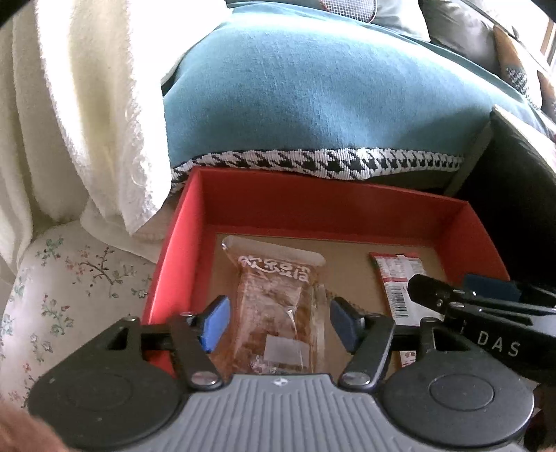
Find a red box. Give the pixel, then the depth in centimeters. (x=250, y=205), 22.5 cm
